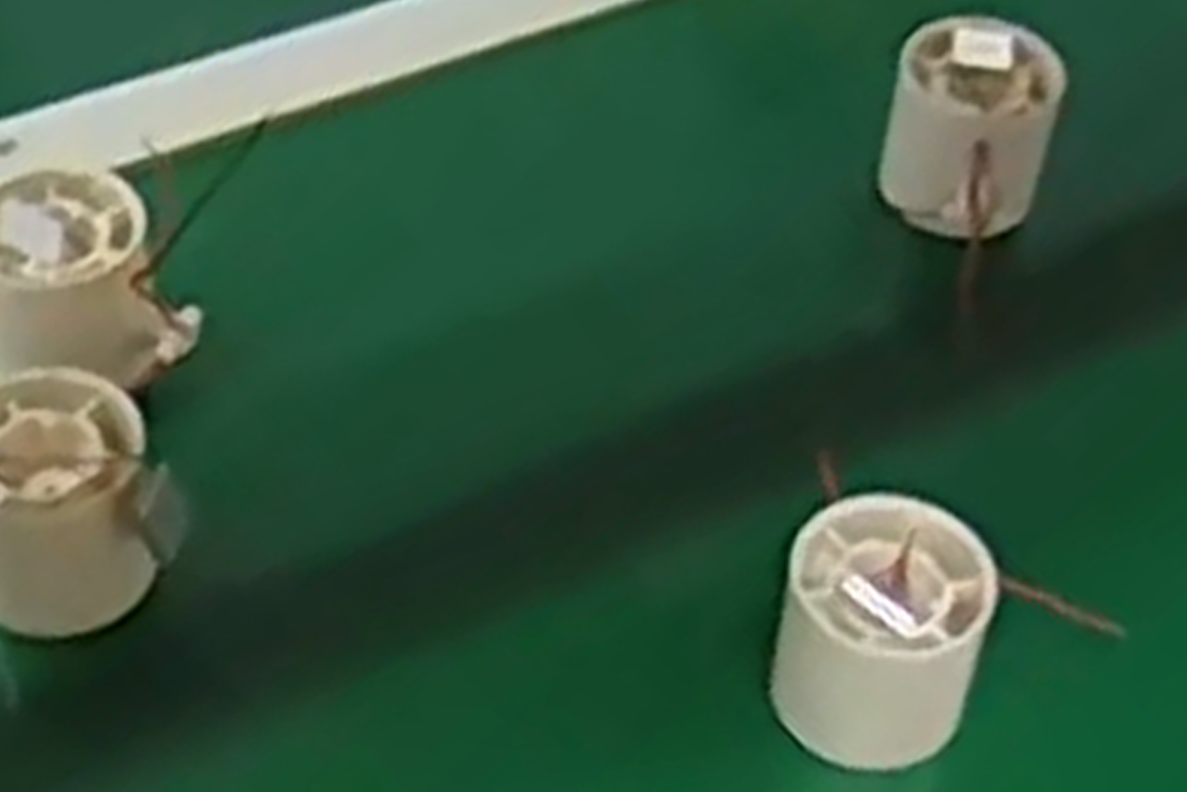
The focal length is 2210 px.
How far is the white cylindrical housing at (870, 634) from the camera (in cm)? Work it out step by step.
Opposite edges: (883, 493), (883, 774)
Real size: about 7.7 cm
Size in the image = 774 - 493 = 281 px
Distance from the camera = focal length * real size / size in the image = 2210 * 7.7 / 281 = 60.6 cm
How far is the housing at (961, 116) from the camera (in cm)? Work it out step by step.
Opposite edges: (995, 18), (943, 239)
Real size: about 7.7 cm
Size in the image = sqrt((995 - 943)^2 + (239 - 18)^2) = 227 px
Distance from the camera = focal length * real size / size in the image = 2210 * 7.7 / 227 = 75.0 cm
